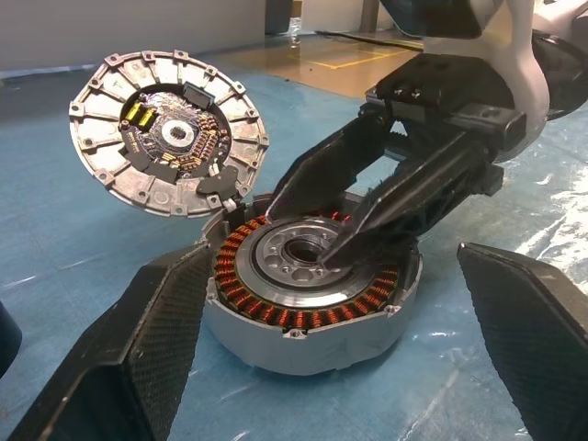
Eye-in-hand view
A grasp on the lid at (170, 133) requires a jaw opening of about 9 cm.
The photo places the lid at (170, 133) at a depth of 18 cm.
